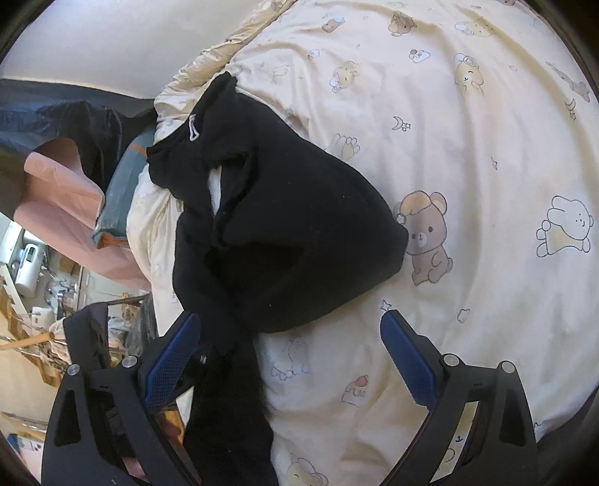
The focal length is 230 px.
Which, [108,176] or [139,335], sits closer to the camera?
[139,335]

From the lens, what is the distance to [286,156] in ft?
0.782

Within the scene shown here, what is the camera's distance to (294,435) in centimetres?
17.1

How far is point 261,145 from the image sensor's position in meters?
0.282

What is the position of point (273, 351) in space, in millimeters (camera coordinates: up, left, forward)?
(-106, 18, 219)

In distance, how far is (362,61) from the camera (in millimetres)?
213

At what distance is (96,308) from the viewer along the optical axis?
2.079ft

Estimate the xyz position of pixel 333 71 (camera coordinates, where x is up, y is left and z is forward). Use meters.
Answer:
(0.245, -0.059, 0.247)

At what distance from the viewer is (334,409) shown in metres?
0.156

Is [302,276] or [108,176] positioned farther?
[108,176]

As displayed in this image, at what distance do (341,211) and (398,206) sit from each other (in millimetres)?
52

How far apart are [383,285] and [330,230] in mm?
58

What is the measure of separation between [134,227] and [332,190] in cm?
54.9

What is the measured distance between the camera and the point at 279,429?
7.23 inches

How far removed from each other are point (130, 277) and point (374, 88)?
998mm

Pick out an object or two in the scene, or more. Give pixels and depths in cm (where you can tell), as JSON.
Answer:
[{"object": "wall", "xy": [112, 37]}, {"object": "teal pillow", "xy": [120, 194], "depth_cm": 54.0}, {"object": "cream bear-print bed cover", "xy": [468, 131], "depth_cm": 12.2}]

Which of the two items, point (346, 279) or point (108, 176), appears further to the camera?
point (108, 176)

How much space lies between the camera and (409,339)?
8.1 cm
